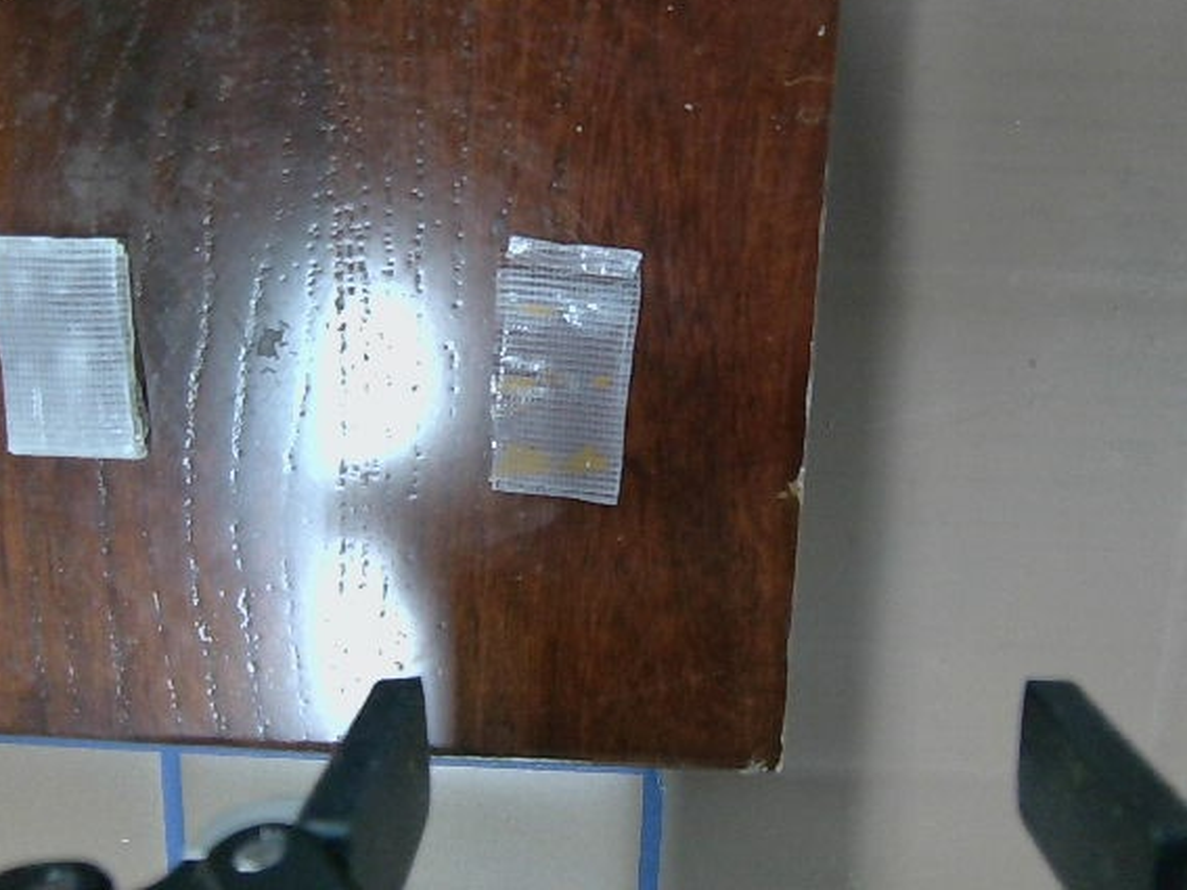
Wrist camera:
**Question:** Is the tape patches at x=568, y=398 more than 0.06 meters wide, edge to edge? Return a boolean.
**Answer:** False

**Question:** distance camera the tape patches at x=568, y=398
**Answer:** It's 0.232 meters away.

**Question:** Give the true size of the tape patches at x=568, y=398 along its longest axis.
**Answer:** Approximately 0.059 meters.

